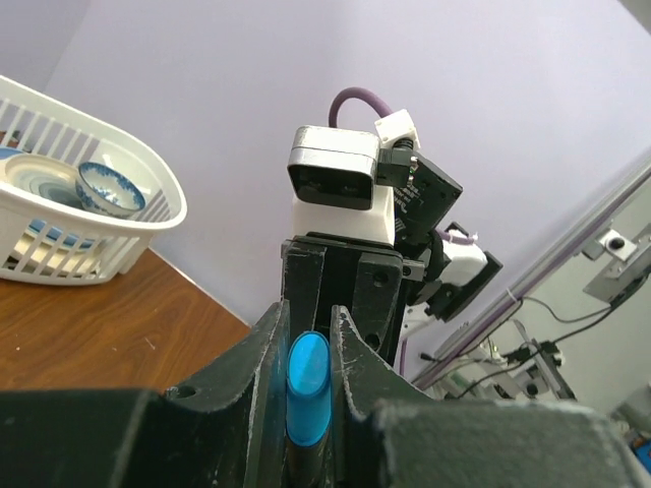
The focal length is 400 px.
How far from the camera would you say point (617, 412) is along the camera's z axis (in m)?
2.445

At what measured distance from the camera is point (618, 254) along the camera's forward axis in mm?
758

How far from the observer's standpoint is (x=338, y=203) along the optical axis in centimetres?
21.4

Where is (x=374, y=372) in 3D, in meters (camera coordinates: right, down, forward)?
(0.009, 0.026, 0.083)

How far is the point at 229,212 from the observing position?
2.841ft

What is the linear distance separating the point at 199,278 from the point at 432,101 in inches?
24.81

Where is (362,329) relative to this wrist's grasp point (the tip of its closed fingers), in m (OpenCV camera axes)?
(0.024, 0.017, 0.052)

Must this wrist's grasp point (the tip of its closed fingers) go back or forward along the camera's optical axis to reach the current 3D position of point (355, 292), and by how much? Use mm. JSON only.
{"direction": "forward", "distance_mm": 53}

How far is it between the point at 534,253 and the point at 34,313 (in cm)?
87.6

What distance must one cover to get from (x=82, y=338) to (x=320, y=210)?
0.505 m

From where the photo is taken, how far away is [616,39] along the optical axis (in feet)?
2.296

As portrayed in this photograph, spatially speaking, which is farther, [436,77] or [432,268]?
[436,77]

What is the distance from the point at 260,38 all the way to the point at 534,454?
860 millimetres

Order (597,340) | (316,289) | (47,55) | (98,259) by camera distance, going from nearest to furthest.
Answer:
(316,289), (98,259), (47,55), (597,340)

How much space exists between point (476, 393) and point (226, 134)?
114.1 centimetres

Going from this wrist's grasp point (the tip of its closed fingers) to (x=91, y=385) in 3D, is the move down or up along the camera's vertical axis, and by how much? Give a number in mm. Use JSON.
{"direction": "down", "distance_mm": 156}

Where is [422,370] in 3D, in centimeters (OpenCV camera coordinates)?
(20.7, 28.2, 90.4)

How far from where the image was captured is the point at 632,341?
2.319m

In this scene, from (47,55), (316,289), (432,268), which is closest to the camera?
(316,289)

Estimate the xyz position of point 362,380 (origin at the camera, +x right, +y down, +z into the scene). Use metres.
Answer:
(0.006, 0.026, 0.078)

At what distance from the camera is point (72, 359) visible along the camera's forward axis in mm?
521

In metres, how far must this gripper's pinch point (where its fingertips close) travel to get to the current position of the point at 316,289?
0.056

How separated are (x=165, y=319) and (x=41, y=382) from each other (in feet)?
0.789

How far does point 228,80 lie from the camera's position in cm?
79.2

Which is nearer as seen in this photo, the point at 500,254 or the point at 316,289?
the point at 316,289

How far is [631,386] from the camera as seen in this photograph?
2.402 meters

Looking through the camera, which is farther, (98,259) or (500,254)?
(500,254)
